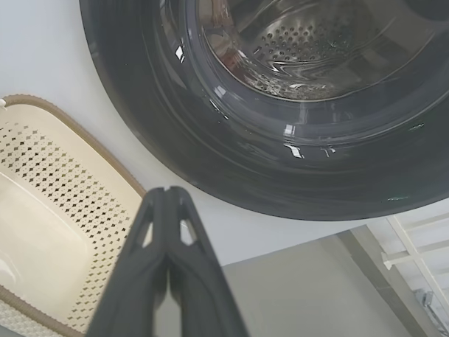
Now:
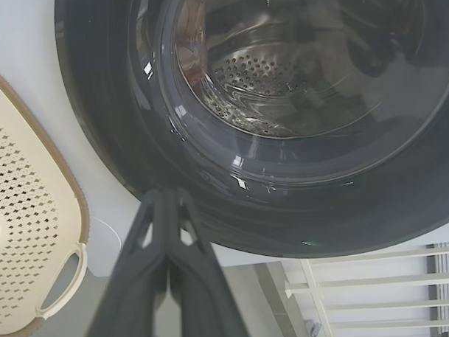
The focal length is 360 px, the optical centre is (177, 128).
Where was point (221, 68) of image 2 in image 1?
[259, 47]
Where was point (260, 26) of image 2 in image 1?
out of view
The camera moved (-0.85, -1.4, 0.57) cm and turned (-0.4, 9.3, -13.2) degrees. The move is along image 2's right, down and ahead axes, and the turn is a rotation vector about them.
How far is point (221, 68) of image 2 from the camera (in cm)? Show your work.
Same point in image 1: (259, 47)
Lens distortion: small
With the camera's turn undone = (259, 47) rotated by (0.4, -9.3, 13.2) degrees = (216, 60)
Disparity in y = 60 - 68 = -8 px, too small to triangulate
Depth ≈ 40.6 cm
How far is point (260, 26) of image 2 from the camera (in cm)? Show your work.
Same point in image 1: out of view, so can't triangulate
Depth ≈ 37.2 cm
